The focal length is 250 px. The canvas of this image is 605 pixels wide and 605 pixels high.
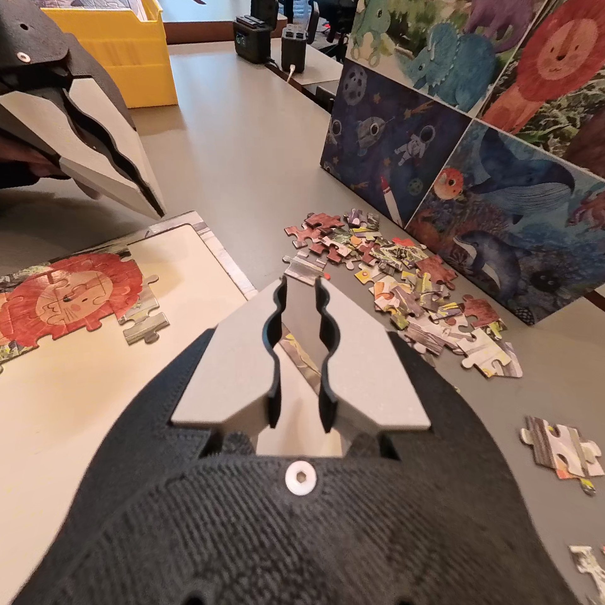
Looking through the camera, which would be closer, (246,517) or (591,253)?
(246,517)

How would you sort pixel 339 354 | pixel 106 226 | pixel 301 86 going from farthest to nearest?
pixel 301 86 → pixel 106 226 → pixel 339 354

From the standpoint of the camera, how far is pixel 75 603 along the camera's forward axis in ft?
0.12

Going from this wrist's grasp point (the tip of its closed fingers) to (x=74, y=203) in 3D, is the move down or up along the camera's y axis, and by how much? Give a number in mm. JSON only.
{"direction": "up", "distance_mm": 89}

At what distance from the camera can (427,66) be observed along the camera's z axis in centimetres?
21.3

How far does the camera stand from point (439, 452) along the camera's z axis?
0.06 metres

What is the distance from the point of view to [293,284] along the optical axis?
236mm

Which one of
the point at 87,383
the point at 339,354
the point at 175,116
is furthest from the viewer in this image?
the point at 175,116

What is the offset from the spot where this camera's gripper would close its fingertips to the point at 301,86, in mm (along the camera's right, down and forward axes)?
(-3, -406, 342)

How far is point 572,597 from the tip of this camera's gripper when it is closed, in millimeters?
135

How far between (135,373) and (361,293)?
19.3cm

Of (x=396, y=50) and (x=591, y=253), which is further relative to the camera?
(x=396, y=50)

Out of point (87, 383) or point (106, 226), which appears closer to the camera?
point (87, 383)

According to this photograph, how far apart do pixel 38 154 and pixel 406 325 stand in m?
0.32

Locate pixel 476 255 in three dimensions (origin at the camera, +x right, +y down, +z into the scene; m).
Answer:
(0.166, -0.045, 0.242)

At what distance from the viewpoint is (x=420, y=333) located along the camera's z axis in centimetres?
21.5

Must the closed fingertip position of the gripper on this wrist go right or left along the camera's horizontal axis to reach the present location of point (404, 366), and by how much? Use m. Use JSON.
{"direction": "right", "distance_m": 0.032}

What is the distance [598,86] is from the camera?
154 millimetres

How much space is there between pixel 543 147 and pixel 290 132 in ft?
1.05

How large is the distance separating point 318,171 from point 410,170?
0.13m

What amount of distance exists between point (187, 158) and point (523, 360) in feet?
1.39

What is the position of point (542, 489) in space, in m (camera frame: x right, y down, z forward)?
(0.155, 0.121, 0.164)

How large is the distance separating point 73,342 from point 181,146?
0.925 ft

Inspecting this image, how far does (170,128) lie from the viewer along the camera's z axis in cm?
36.2

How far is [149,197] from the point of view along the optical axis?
0.655ft

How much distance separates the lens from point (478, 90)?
0.20 m

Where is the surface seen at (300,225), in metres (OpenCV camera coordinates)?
(-0.002, -0.085, 0.280)
